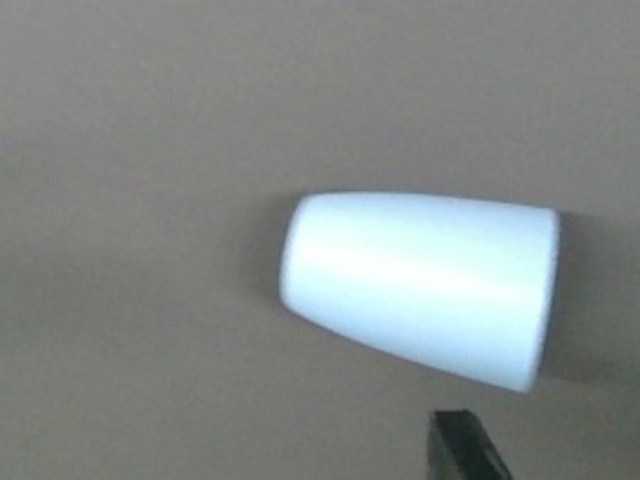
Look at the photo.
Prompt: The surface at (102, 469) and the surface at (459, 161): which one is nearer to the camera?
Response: Closer: the surface at (459, 161)

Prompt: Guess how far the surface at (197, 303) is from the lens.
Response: Its depth is about 46.9cm.

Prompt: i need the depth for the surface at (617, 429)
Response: The camera is 46.1cm from the surface at (617, 429).

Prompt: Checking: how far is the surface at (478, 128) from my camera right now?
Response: 42.4cm.

